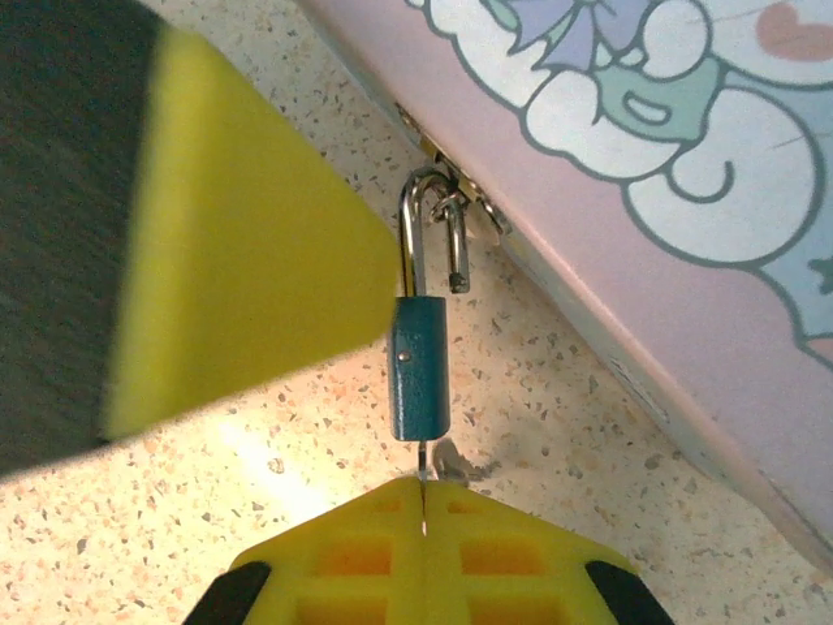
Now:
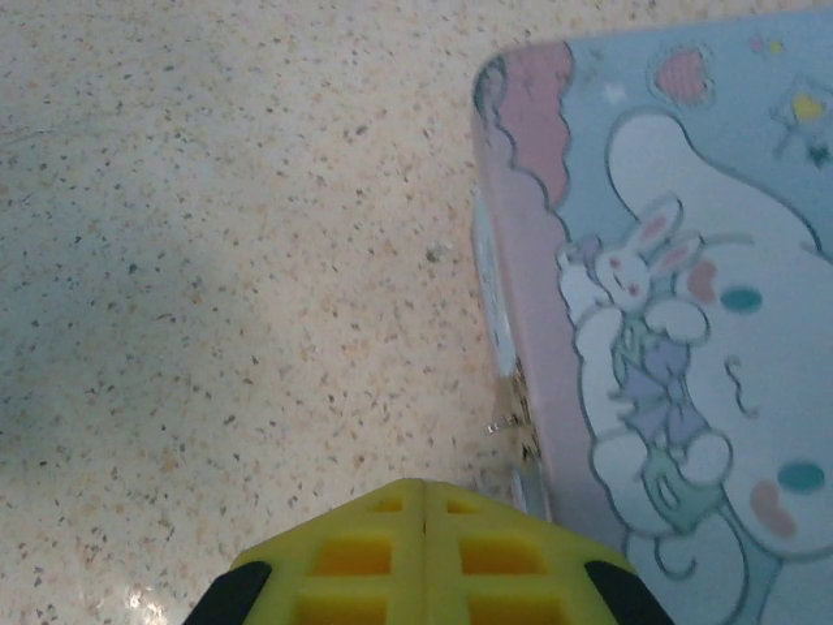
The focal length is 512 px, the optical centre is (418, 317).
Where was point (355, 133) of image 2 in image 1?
out of view
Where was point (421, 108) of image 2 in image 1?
out of view
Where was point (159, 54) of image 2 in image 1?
out of view
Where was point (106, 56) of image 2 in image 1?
out of view
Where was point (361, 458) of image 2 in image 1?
[323, 154]
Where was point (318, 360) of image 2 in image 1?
[263, 78]
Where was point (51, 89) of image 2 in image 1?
out of view
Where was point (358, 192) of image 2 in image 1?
out of view
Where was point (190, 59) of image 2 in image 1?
out of view
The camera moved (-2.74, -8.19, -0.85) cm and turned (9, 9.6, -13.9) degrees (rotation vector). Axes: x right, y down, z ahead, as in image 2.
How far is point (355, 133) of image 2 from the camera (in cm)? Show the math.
Match in image 1: out of view, so can't triangulate
Depth by eye: about 20.9 cm
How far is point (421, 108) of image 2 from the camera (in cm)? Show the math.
Match in image 1: out of view, so can't triangulate
Depth by eye: about 21.2 cm
